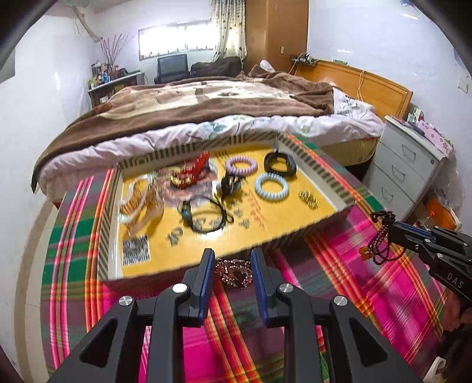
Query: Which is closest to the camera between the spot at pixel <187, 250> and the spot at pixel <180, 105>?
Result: The spot at pixel <187, 250>
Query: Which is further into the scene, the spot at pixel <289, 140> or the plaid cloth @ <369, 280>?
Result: The spot at pixel <289, 140>
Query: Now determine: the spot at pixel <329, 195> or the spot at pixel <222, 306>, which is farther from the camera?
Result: The spot at pixel <329, 195>
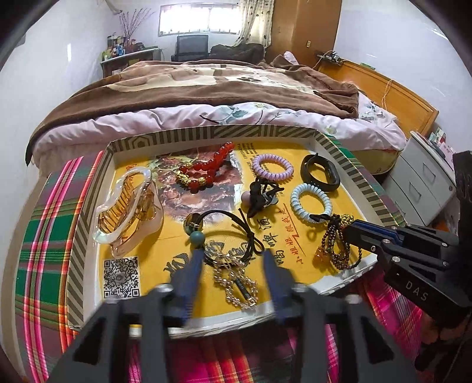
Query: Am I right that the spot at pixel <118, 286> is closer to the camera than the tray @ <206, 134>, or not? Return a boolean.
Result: True
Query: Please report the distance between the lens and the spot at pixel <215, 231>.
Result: 16.4cm
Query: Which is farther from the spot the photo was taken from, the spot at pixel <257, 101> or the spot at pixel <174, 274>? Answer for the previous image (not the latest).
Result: The spot at pixel <257, 101>
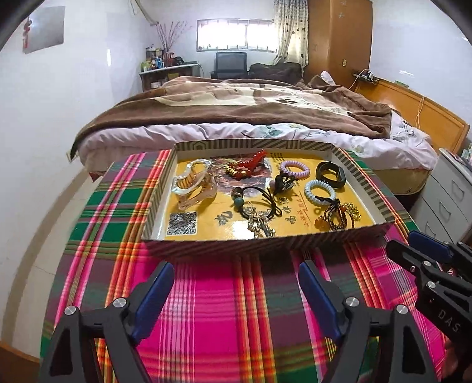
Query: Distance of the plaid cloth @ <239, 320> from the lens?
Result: 14.7cm
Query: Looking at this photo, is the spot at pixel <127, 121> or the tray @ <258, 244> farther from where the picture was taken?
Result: The spot at pixel <127, 121>
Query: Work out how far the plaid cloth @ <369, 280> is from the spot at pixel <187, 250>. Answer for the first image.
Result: 22.8cm
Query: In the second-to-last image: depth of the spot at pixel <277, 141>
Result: 27.2cm
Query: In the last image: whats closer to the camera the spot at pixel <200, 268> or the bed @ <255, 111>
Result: The spot at pixel <200, 268>
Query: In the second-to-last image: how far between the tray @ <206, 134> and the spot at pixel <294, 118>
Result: 40.9cm
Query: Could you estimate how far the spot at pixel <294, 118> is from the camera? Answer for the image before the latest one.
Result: 51.6cm
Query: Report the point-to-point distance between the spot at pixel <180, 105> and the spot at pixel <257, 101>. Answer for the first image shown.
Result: 41.4cm
